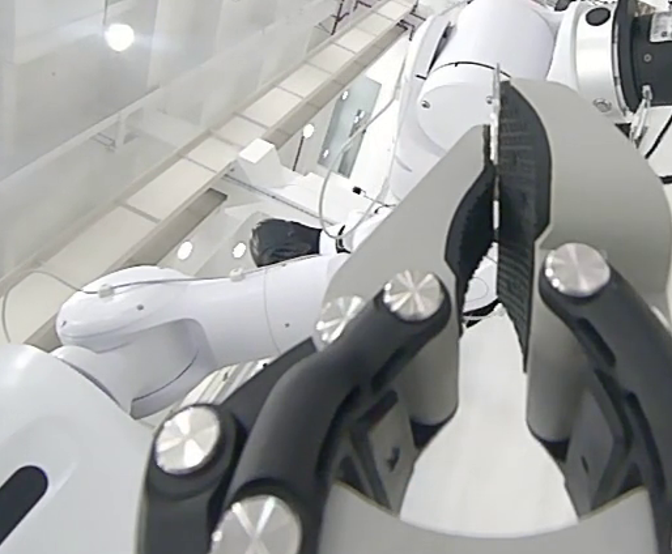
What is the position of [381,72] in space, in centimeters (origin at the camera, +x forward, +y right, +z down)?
(615.6, 47.6, -207.3)

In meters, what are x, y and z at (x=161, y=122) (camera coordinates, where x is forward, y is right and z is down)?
(5.325, -1.421, -1.281)

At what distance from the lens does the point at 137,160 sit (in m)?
5.37

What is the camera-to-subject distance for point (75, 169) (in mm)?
4847

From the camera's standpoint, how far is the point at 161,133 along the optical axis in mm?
5416

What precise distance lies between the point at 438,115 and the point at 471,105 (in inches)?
1.07

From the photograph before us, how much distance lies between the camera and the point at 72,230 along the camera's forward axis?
5.20 metres

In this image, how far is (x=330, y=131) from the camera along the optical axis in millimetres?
6314

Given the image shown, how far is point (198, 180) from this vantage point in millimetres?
5644

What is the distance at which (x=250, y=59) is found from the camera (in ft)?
19.12

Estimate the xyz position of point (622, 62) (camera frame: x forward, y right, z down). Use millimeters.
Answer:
(312, 162, -117)

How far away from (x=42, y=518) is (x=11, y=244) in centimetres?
477.6

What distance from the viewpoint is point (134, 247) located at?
17.314 feet

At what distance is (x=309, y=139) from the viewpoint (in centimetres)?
635.8
